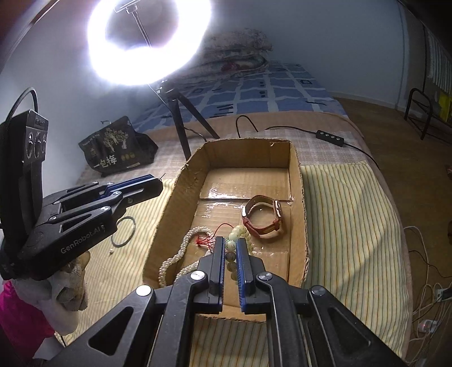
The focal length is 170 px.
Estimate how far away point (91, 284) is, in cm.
23.8
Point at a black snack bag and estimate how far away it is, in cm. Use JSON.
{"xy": [113, 149], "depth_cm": 40.0}
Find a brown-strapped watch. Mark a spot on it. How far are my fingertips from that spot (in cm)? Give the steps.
Where the fingertips would meet: pixel (228, 244), depth ≈ 12.9 cm
Brown-strapped watch: pixel (259, 199), depth ≈ 26.0 cm
Ahead = object depth − fingertip depth = 26.0 − 12.9 = 13.1 cm
Right of the fingertips ≈ 4.8 cm
Down from the fingertips ≈ -3.2 cm
Distance = √(ahead² + right² + down²) = √(13.1² + 4.8² + (-3.2)²) = 14.3 cm
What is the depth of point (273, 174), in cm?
30.2
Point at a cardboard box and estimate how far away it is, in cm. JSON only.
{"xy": [228, 171], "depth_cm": 33.0}
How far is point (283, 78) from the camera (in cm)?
75.7
